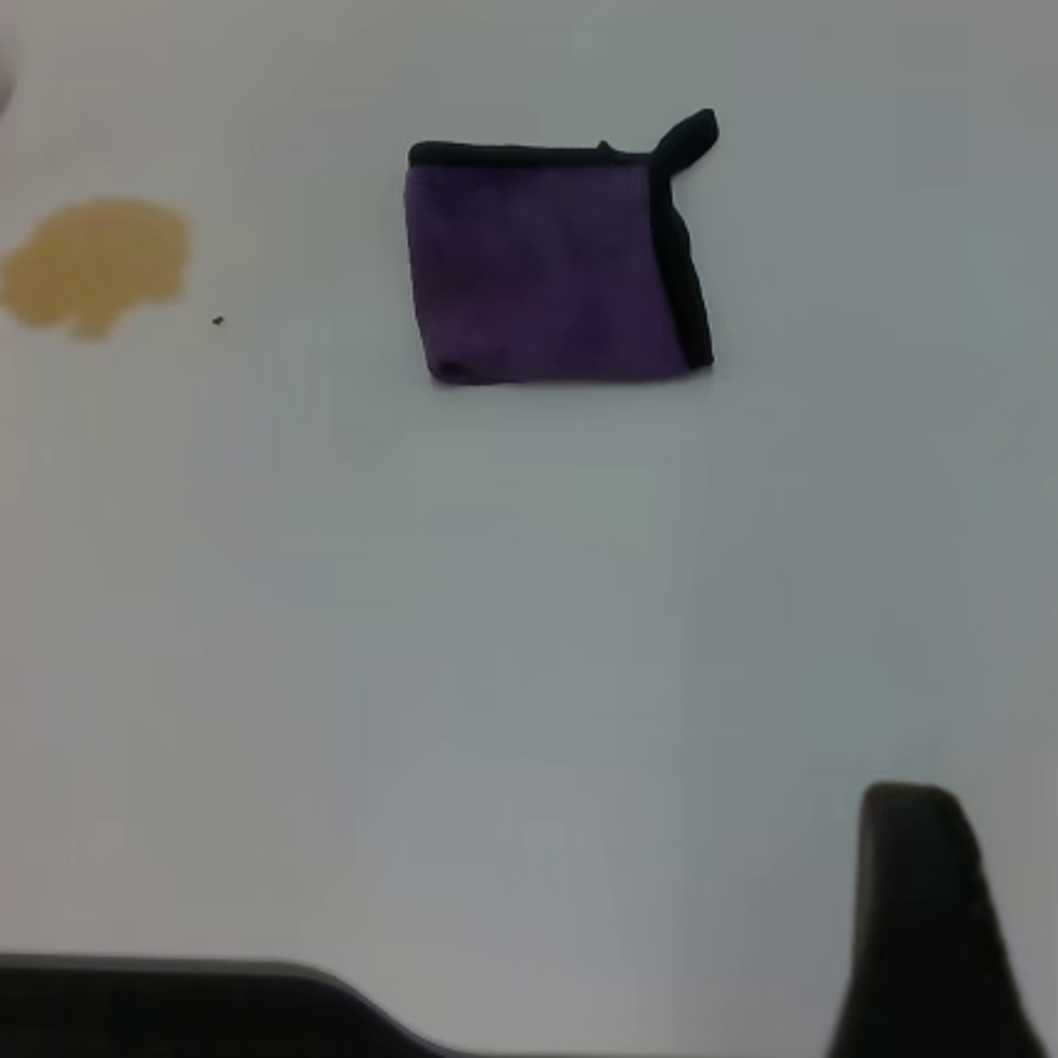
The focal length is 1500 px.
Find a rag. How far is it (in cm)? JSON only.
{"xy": [554, 270], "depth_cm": 59.6}
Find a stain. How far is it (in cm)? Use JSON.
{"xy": [90, 270], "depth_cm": 60.5}
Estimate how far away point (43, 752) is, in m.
0.498
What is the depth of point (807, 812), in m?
0.490
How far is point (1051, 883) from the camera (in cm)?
47.9
